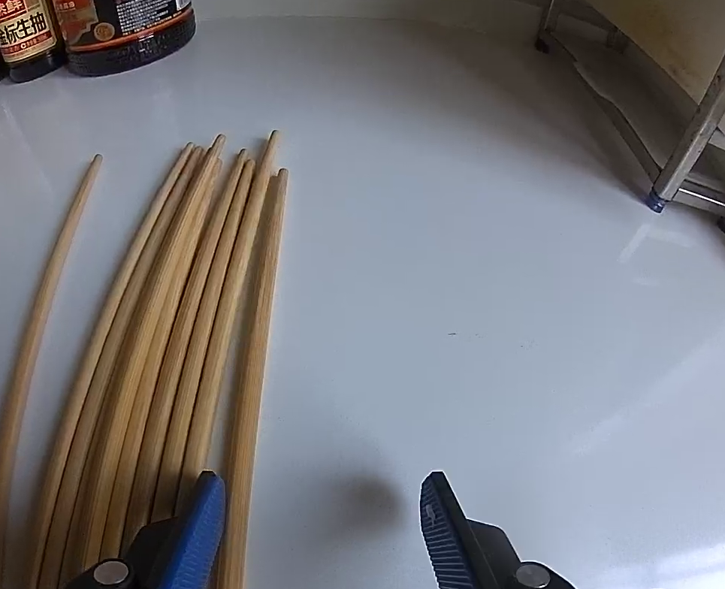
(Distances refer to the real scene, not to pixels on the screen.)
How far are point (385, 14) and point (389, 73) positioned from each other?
0.381 feet

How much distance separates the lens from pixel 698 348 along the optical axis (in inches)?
6.85

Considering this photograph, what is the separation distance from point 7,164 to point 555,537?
326 millimetres

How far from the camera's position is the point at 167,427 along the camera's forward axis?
126 millimetres

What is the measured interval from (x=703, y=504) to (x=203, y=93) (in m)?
0.324

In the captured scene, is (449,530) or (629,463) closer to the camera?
(449,530)

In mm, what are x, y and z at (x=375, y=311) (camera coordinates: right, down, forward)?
(5, 6, 163)

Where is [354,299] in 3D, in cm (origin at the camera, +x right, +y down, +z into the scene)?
(-0.3, 0.2, 16.6)

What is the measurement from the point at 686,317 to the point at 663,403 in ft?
0.186

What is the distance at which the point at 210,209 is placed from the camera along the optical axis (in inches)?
7.32

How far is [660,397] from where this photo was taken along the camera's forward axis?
15.6 centimetres

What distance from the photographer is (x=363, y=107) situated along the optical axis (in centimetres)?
24.7

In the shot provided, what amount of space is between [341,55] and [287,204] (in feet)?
0.539

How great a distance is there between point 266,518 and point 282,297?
7.7 cm

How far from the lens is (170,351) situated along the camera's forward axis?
14.0cm

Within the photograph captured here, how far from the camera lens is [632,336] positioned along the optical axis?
17.2cm

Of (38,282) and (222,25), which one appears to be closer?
(38,282)

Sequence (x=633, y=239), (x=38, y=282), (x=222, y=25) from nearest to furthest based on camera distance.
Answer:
(x=38, y=282)
(x=633, y=239)
(x=222, y=25)

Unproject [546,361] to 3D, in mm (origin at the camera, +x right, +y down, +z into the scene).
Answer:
(68, 22, 159)

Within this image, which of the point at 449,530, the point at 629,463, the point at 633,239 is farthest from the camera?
the point at 633,239

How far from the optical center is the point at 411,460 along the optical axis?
0.132m

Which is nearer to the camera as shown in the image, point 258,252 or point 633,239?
point 258,252

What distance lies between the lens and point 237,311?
0.157 m
